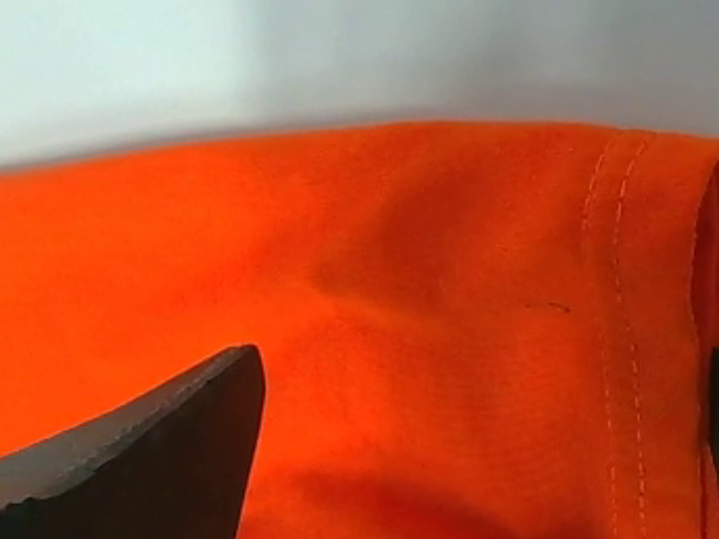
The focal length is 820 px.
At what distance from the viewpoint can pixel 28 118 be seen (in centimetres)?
22.2

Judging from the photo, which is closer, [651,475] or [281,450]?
[651,475]

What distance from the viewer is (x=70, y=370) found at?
0.688 ft

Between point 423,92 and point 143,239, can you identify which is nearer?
point 423,92

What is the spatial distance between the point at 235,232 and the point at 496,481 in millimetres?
74

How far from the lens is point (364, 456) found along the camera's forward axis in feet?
0.57

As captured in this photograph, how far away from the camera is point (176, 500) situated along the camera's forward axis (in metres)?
0.12

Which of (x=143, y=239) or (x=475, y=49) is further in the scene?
(x=143, y=239)

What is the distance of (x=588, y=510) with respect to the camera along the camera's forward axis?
5.94 inches

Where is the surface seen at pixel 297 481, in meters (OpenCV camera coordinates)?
(-0.013, 0.046, 0.182)

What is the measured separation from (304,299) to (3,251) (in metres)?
0.08

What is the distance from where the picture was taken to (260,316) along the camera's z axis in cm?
17.9

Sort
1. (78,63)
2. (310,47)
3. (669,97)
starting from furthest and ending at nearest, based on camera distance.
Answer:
(78,63) > (310,47) > (669,97)

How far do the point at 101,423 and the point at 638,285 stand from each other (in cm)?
8.5

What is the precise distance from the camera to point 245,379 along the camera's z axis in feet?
0.47

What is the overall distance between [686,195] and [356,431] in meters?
0.08

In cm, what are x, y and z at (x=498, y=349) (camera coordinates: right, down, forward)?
(2.6, 1.5, 15.3)

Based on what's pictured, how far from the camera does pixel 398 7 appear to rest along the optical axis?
0.510 feet

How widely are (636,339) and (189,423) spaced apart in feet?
0.24

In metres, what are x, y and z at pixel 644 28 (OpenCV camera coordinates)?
(0.048, -0.041, 0.132)

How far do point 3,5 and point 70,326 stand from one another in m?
0.08

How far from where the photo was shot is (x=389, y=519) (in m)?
0.17

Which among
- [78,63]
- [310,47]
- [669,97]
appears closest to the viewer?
[669,97]
